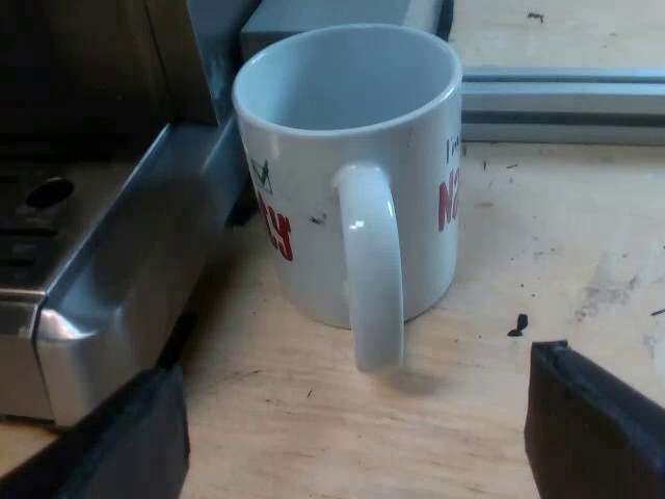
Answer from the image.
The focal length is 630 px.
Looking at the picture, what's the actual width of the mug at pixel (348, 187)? 7.5 cm
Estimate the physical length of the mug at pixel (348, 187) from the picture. 12.0 cm
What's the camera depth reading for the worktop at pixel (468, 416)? 22.4 cm
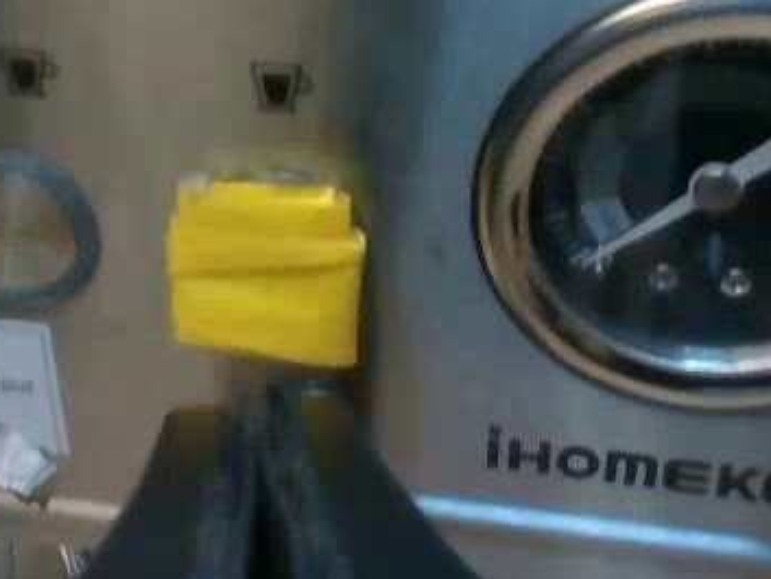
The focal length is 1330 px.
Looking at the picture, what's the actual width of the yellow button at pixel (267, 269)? 2.1 cm
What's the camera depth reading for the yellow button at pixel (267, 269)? 13.8 cm
